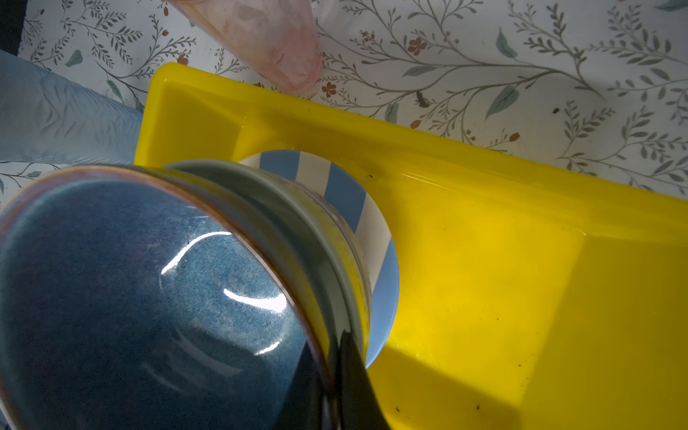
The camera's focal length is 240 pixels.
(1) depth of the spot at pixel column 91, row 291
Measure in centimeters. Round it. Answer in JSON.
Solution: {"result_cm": 11}
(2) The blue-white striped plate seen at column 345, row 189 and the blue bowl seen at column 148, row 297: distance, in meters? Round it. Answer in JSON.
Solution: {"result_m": 0.14}
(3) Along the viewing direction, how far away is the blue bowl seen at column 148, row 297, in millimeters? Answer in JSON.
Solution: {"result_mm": 129}
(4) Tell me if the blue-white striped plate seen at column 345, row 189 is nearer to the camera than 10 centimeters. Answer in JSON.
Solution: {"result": false}
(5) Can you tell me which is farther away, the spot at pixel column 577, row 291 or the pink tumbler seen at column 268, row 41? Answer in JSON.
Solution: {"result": "spot at pixel column 577, row 291"}
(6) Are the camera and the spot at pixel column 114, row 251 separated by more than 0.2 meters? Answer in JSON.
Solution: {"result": false}
